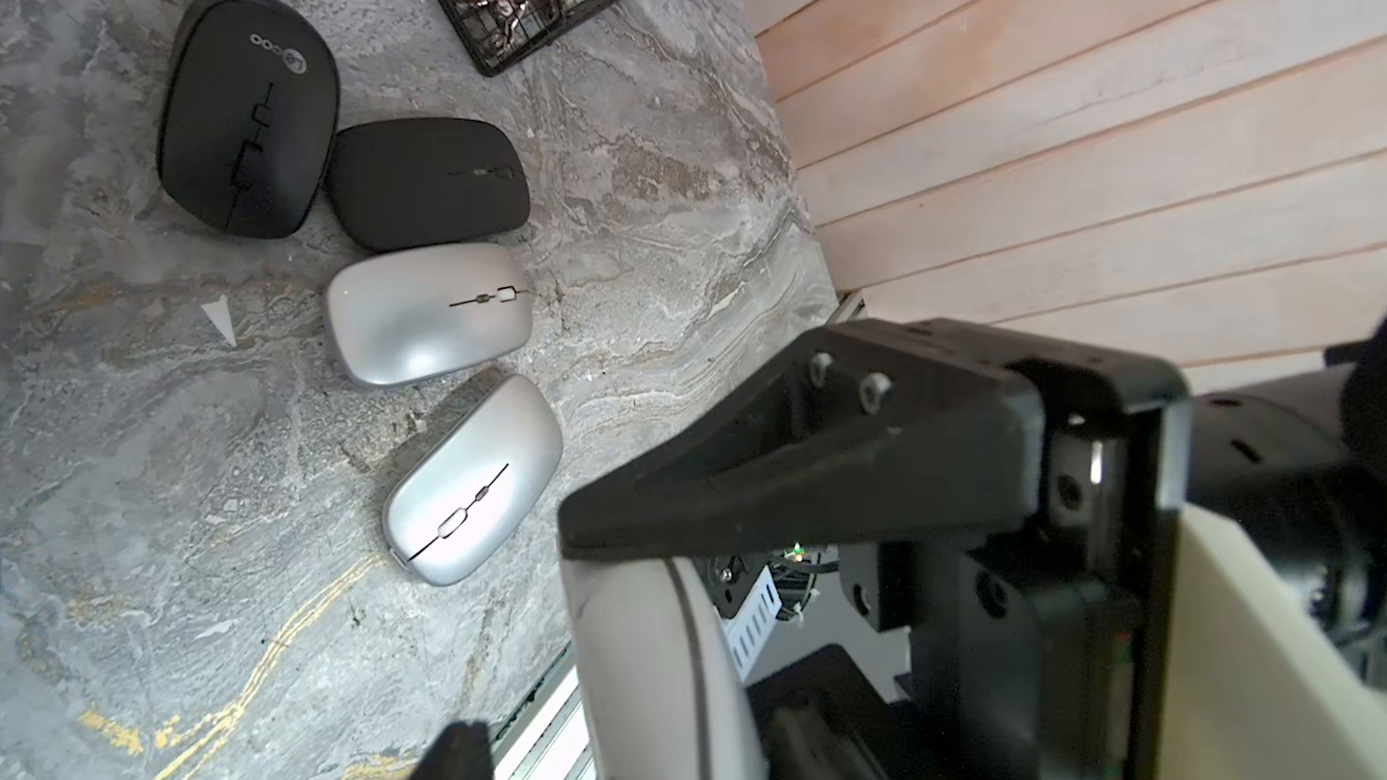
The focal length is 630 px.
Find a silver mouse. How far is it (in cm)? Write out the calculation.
Location: (461, 502)
Edge pixels: (403, 560), (552, 412)
Apparent size = √((552 - 403)² + (560 - 412)²) = 210 px
Actual size ≈ 10.3 cm
Distance from the camera = focal length · actual size / apparent size = 630 · 10.3 / 210 = 30.9 cm
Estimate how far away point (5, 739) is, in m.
0.193
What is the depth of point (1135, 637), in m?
0.105
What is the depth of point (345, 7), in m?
0.304
